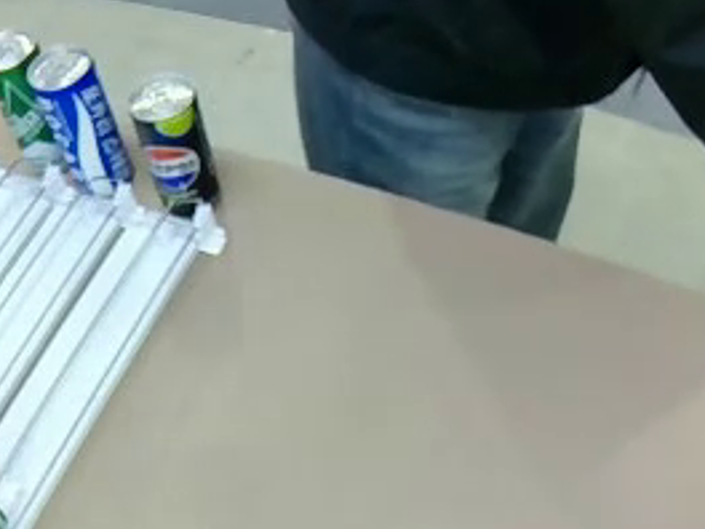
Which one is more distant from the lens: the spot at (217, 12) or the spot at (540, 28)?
the spot at (217, 12)

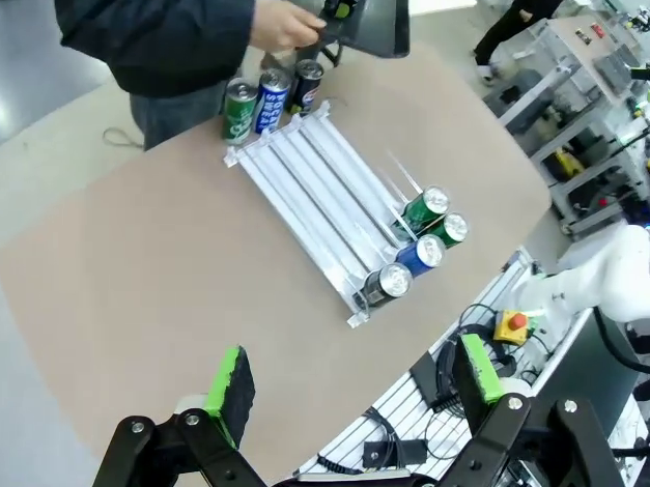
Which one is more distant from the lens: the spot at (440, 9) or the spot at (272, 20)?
the spot at (440, 9)

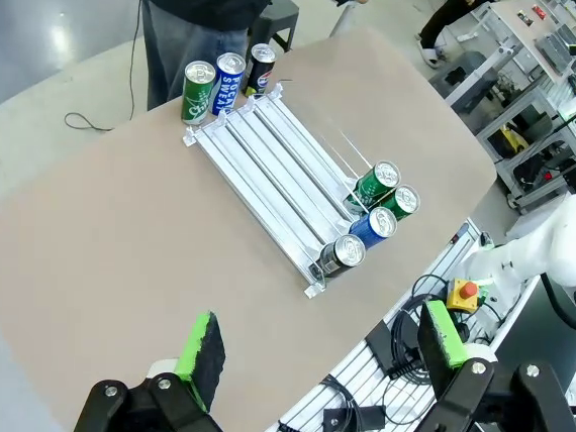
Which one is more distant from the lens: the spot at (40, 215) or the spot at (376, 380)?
the spot at (376, 380)

